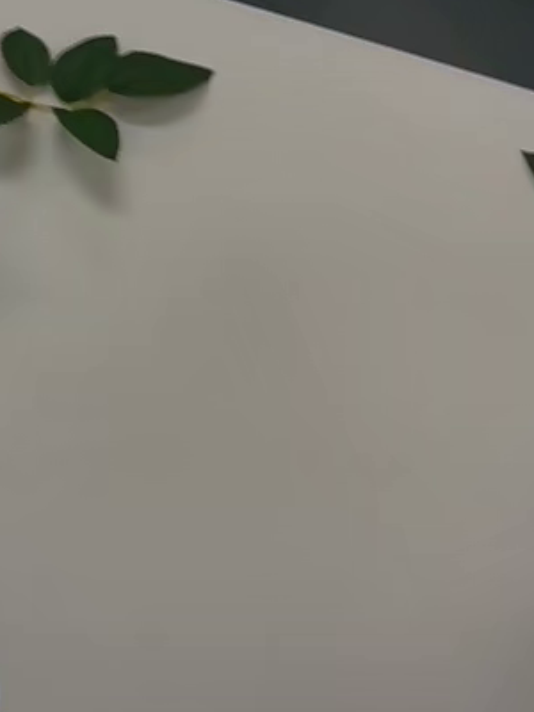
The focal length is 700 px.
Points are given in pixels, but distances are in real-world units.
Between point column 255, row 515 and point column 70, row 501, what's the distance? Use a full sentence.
The vector from point column 255, row 515 to point column 70, row 501 has a length of 0.092 meters.
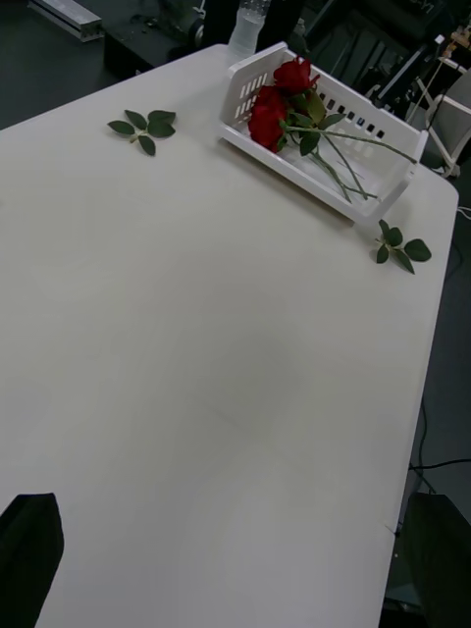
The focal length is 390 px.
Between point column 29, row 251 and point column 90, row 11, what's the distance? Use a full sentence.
The vector from point column 29, row 251 to point column 90, row 11 has a length of 2.722 meters.
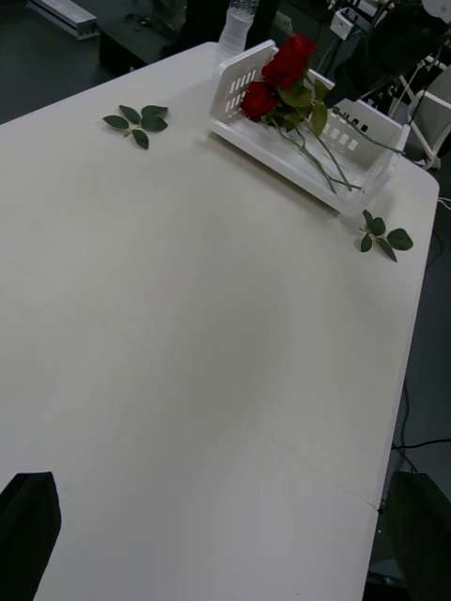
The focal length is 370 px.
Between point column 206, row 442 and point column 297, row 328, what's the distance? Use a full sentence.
The vector from point column 206, row 442 to point column 297, row 328 has a length of 0.214 meters.
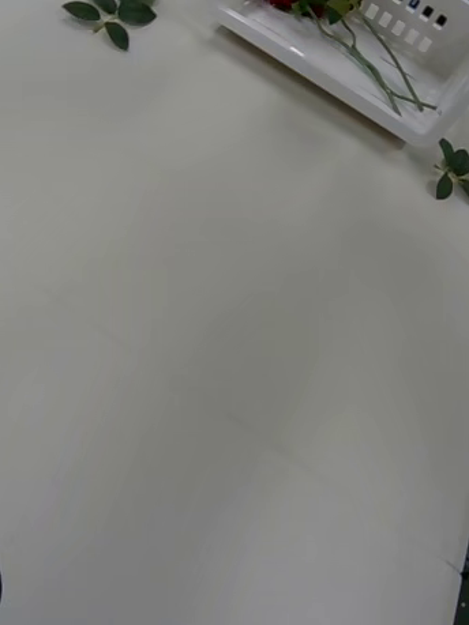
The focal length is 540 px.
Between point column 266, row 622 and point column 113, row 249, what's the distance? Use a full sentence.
The vector from point column 266, row 622 to point column 113, row 249 has a length of 0.315 meters.
